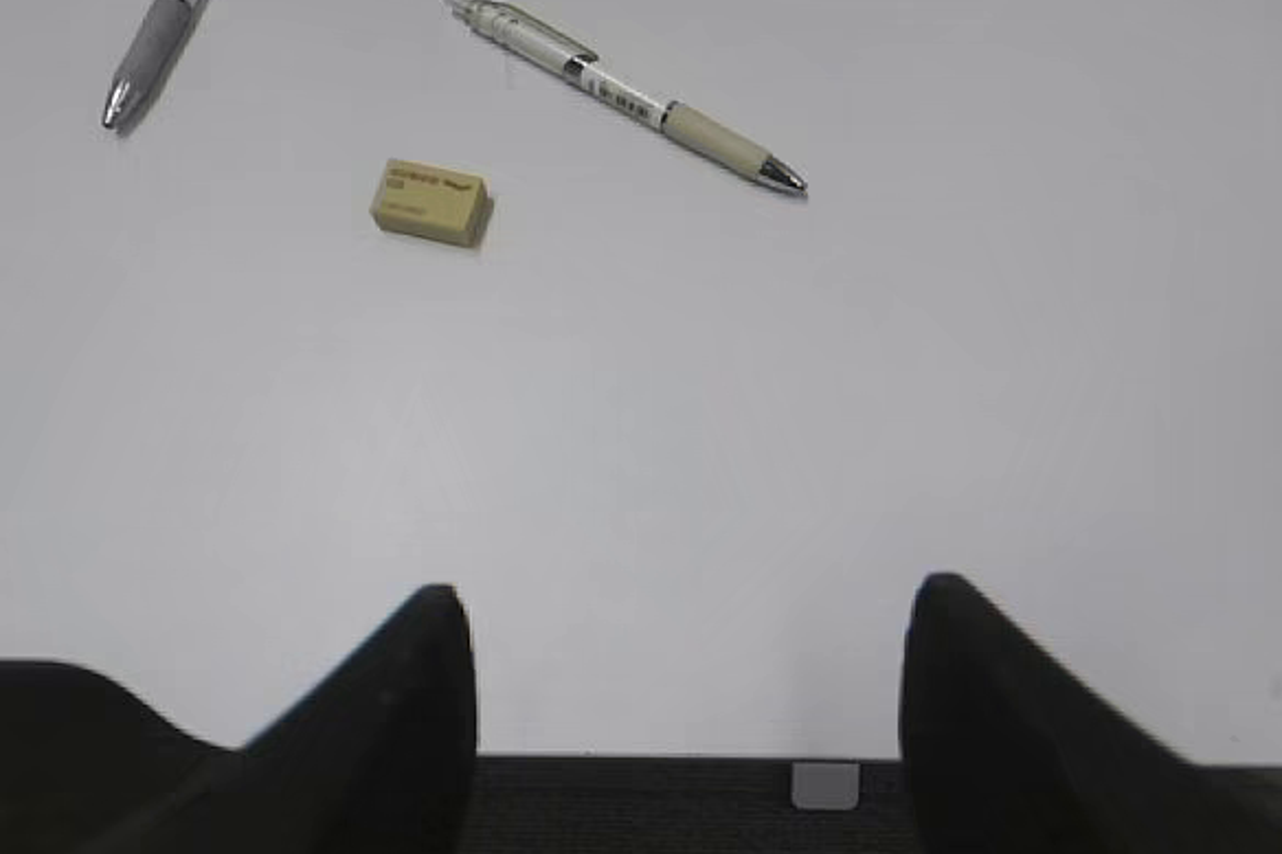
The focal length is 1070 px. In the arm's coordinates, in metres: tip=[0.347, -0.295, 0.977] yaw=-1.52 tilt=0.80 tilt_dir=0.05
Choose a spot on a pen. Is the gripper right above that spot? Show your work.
Pen: at (505, 25)
Spot straight below the gripper: (685, 783)
Error right in the picture ~ -0.061 m
Error up in the picture ~ 0.252 m
Picture right, in the arm's axes = (cos(yaw), sin(yaw)) = (cos(-1.52), sin(-1.52)) = (0.051, -0.999)
Picture up, in the arm's axes = (-sin(yaw), cos(yaw)) = (0.999, 0.051)
Move = error right * picture right + error up * picture up = -0.061 * (0.051, -0.999) + 0.252 * (0.999, 0.051) = (0.249, 0.074) m
Target = tip + move = (0.347, -0.295) + (0.249, 0.074) = (0.596, -0.221) m
Distance to move = sqrt(0.249**2 + 0.074**2) = 0.260 m
Lined up (within 0.02 m)? 0.260 >= 0.02, so no
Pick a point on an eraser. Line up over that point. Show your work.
Eraser: at (422, 200)
Spot straight below the gripper: (685, 783)
Error right in the picture ~ -0.084 m
Error up in the picture ~ 0.179 m
Picture right, in the arm's axes = (cos(yaw), sin(yaw)) = (cos(-1.52), sin(-1.52)) = (0.051, -0.999)
Picture up, in the arm's axes = (-sin(yaw), cos(yaw)) = (0.999, 0.051)
Move = error right * picture right + error up * picture up = -0.084 * (0.051, -0.999) + 0.179 * (0.999, 0.051) = (0.175, 0.093) m
Target = tip + move = (0.347, -0.295) + (0.175, 0.093) = (0.522, -0.202) m
Distance to move = sqrt(0.175**2 + 0.093**2) = 0.198 m
Lined up already (within 0.02 m)? 0.198 >= 0.02, so no
